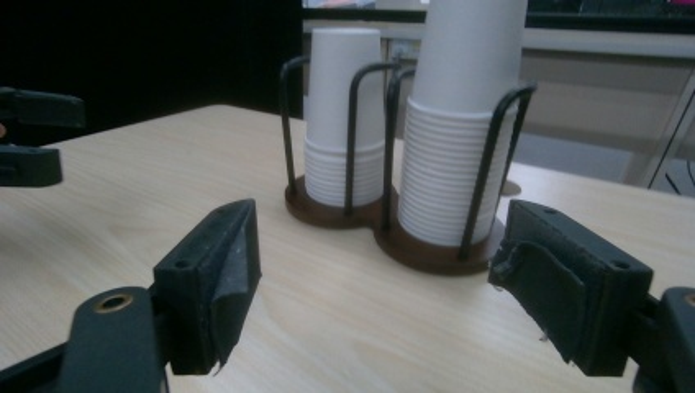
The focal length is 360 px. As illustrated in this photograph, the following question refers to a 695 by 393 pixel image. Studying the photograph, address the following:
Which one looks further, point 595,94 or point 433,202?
point 595,94

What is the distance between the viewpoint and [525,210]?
9.0 centimetres

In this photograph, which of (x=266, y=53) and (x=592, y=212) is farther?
(x=266, y=53)

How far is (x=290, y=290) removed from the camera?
24.0 centimetres

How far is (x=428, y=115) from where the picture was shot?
230mm

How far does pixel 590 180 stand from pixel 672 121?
1188 millimetres

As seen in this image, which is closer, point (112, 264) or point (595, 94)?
point (112, 264)

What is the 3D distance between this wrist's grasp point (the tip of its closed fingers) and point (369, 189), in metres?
0.200

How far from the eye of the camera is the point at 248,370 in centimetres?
18.8

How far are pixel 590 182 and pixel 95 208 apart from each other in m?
0.511

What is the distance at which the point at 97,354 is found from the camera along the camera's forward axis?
0.164 feet

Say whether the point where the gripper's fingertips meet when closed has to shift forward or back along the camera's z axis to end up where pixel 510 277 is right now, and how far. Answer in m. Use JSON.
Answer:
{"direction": "back", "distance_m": 0.019}

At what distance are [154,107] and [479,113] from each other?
53.59 inches

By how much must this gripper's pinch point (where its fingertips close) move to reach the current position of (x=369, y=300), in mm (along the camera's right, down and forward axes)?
(6, 61, 120)

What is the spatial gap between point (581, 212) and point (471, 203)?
6.68 inches

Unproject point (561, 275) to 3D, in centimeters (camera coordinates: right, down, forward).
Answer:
(4.5, 1.7, 7.4)

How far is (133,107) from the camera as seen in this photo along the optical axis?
1238 mm

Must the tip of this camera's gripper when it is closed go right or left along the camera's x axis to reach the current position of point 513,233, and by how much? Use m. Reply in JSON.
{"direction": "right", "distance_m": 0.036}

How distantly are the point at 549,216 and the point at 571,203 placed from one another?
31.5 centimetres

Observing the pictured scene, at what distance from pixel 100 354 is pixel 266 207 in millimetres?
291

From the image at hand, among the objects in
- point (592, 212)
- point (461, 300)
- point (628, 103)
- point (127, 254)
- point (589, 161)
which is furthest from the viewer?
point (589, 161)

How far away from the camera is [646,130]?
1256 mm

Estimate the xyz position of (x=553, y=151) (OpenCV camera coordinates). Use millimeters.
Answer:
(949, -207, 1631)

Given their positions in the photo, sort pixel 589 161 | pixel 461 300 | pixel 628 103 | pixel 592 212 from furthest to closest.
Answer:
pixel 589 161, pixel 628 103, pixel 592 212, pixel 461 300

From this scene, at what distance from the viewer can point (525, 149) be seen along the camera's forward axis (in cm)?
173.5

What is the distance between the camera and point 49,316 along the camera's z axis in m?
0.219

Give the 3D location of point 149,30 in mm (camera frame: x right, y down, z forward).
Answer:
(-672, -568, 1207)
